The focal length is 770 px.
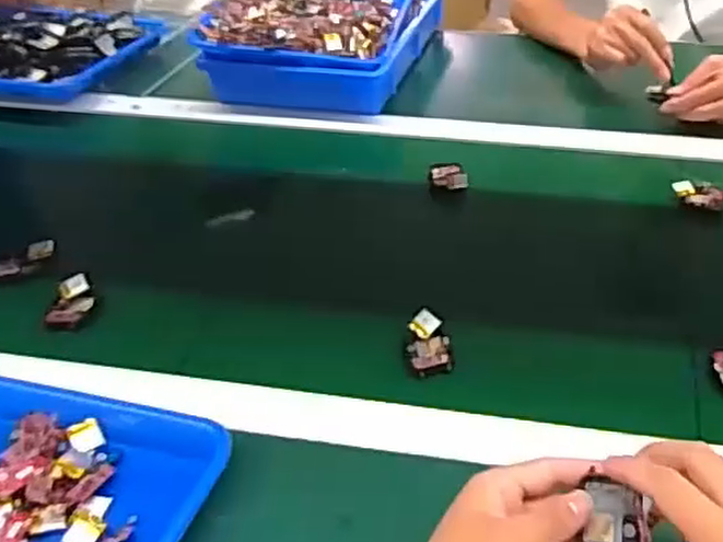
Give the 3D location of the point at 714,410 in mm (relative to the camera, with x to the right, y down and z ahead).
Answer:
(266, 105, 552)

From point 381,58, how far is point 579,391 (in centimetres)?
49.6

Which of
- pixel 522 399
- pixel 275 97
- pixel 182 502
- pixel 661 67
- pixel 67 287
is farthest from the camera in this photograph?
pixel 275 97

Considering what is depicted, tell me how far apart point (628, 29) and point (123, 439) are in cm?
67.5

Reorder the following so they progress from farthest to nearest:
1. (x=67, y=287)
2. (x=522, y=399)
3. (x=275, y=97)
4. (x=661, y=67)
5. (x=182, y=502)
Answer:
1. (x=275, y=97)
2. (x=661, y=67)
3. (x=67, y=287)
4. (x=522, y=399)
5. (x=182, y=502)

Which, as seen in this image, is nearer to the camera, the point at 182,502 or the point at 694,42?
the point at 182,502

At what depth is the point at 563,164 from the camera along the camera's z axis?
2.793 feet

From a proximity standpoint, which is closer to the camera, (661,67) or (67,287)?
(67,287)

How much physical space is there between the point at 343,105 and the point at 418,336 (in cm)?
41.0

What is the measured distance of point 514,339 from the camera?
0.624 meters

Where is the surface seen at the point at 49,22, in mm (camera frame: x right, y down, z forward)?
(-405, -337, 1085)

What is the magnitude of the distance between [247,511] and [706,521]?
302 mm

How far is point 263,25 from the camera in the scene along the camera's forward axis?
3.109 feet

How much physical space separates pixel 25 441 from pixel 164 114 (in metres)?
0.513

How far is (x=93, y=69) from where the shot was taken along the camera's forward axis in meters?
1.021

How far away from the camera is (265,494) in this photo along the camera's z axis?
55.5 cm

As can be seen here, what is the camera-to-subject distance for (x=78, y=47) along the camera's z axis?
104.1cm

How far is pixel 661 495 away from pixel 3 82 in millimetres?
930

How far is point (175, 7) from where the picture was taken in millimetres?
1325

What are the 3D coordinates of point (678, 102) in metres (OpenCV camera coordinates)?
(0.367, -0.194, 0.823)

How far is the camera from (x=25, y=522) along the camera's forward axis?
548mm

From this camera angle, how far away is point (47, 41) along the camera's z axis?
1.043 metres
